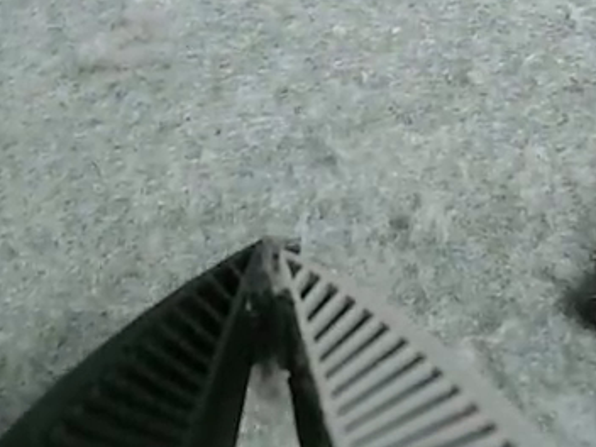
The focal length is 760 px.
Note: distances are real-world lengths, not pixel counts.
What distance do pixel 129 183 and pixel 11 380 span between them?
3.00 inches

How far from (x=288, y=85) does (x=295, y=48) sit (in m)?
0.021

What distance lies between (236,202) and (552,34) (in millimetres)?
137

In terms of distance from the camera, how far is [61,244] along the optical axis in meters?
0.260

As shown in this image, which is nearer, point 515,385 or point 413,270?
point 515,385

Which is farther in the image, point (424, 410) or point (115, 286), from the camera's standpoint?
point (115, 286)

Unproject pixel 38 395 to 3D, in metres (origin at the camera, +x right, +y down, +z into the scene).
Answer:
(-0.076, 0.050, 0.228)

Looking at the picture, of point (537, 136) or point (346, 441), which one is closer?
point (346, 441)

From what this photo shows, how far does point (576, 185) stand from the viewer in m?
0.244

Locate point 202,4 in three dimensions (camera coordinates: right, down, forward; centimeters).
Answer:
(-4.2, -9.6, 32.8)

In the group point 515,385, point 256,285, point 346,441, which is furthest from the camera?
point 515,385

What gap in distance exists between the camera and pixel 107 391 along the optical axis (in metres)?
0.099

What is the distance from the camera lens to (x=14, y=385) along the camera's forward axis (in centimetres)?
23.2

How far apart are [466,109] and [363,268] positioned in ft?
0.248

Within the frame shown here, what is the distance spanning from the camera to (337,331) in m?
0.109

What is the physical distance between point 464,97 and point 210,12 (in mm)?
120

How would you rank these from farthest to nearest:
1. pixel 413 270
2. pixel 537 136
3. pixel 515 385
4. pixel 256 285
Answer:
pixel 537 136 → pixel 413 270 → pixel 515 385 → pixel 256 285

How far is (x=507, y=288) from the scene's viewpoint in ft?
0.741

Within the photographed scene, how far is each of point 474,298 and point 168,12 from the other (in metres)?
0.188

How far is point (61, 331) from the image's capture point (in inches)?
9.45

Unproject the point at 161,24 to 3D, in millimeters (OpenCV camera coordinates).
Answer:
(-59, -86, 324)

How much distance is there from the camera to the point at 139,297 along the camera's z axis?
243 millimetres

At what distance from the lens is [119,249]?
0.255 metres
